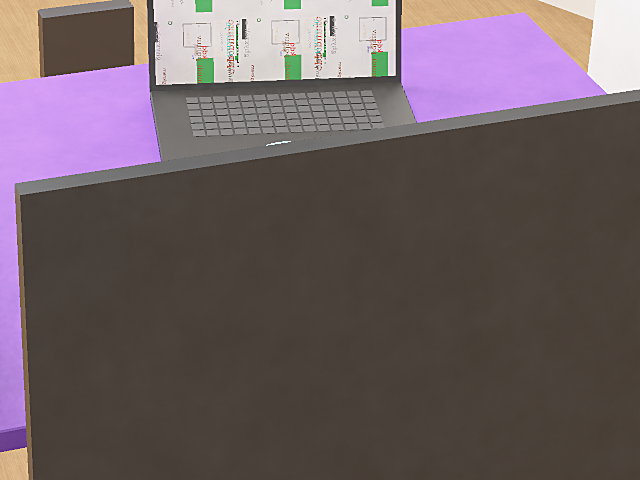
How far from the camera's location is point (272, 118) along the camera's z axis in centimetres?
287.7

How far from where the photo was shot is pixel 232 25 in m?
2.924

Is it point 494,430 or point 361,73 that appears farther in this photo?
point 361,73

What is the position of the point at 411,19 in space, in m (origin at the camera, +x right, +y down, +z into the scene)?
(0.227, -0.548, 5.192)

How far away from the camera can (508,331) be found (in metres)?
1.995

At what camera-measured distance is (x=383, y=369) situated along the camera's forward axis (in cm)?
196.4

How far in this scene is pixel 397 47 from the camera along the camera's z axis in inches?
116.90

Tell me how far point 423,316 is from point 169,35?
1074 millimetres

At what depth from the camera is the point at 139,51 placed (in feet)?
16.373

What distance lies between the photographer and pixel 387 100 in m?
2.933

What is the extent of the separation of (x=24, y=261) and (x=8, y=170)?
101.3 cm

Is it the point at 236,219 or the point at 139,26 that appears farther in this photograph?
the point at 139,26

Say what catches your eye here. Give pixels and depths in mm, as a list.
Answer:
- laptop (272,71): 2950 mm

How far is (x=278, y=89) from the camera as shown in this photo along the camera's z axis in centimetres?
295.0

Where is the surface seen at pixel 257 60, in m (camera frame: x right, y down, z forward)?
(-0.088, -0.253, 2.943)

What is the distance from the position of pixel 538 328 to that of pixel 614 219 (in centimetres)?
13.0

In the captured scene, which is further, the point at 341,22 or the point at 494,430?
the point at 341,22

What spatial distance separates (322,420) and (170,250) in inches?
10.36
